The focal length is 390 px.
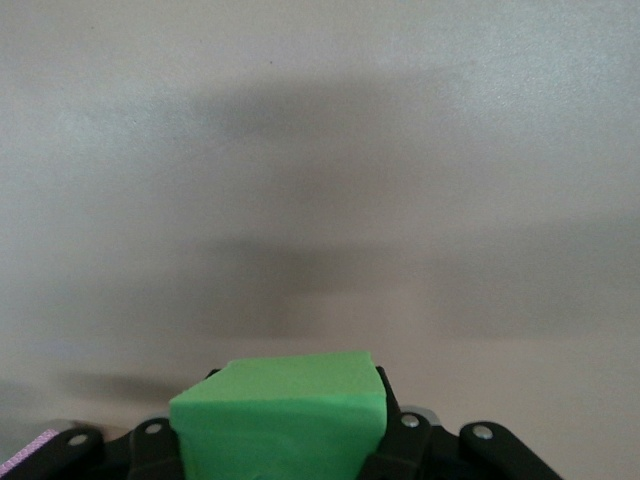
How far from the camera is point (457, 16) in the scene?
8.04 inches

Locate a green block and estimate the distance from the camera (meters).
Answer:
(284, 415), 0.102 meters

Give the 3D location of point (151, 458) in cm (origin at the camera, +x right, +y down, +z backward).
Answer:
(-4.2, 5.3, -9.4)

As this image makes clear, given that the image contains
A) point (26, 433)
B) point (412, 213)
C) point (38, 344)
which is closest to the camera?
point (412, 213)

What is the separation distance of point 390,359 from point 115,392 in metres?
0.257

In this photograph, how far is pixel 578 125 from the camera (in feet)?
0.693

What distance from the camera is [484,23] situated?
0.666 ft

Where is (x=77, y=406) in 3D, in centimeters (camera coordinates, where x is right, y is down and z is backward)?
(-23.8, 16.0, -37.2)

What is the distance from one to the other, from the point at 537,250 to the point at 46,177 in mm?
349

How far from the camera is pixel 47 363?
35.9cm

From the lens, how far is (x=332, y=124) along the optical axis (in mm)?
236

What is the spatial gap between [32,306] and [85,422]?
5.12 inches

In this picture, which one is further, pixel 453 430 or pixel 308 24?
pixel 453 430

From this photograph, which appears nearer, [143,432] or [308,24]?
[143,432]

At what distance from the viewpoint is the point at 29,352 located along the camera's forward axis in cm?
35.8

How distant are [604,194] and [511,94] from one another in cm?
8.0

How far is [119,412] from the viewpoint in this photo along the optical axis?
1.192 ft

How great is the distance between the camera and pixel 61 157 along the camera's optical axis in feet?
0.918
